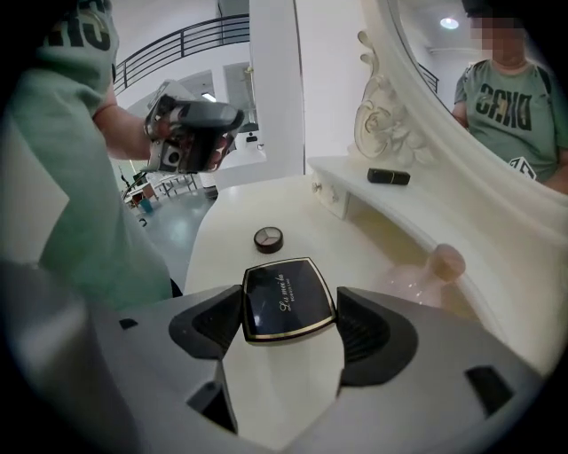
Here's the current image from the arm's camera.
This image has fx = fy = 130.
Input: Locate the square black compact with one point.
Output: (289, 299)
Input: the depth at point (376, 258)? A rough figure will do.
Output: Depth: 18 centimetres.
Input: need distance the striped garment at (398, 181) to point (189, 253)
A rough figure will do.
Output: I don't see a striped garment.
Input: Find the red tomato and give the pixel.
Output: I can't answer that: there isn't a red tomato in the photo.
